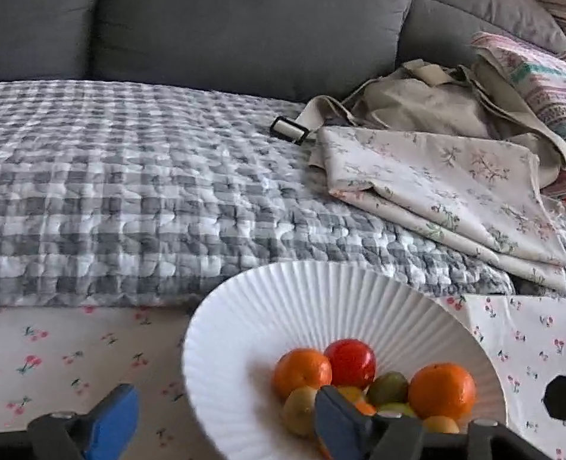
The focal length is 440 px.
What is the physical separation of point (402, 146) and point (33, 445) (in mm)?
551

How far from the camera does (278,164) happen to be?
0.46 meters

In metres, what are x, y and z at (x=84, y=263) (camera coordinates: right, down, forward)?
(-0.146, 0.023, 0.303)

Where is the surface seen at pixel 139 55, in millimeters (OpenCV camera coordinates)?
(-242, -316, 712)

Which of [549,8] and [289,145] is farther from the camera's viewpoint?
[549,8]

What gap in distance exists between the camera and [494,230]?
0.46 metres

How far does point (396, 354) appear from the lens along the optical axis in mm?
309

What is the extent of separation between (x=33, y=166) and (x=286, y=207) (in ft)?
0.74

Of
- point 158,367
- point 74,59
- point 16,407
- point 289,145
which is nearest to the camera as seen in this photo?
point 16,407

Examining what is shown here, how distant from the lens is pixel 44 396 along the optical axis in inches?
9.09

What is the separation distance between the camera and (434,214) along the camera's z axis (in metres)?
0.42

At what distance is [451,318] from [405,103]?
41.6 cm

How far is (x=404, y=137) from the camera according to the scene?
56.5 centimetres

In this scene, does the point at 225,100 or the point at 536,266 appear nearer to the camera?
the point at 536,266

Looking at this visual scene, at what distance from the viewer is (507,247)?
431mm

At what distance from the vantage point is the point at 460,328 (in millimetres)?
311

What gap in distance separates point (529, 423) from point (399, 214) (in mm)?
221
